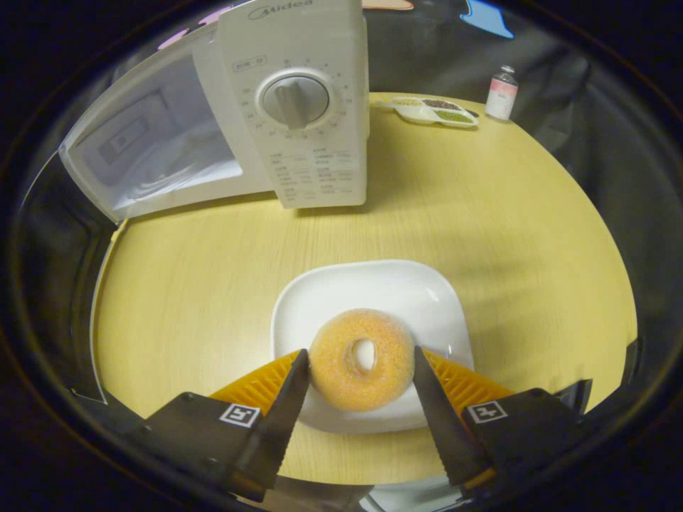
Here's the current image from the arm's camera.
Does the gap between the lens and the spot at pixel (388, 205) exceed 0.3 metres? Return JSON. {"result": false}
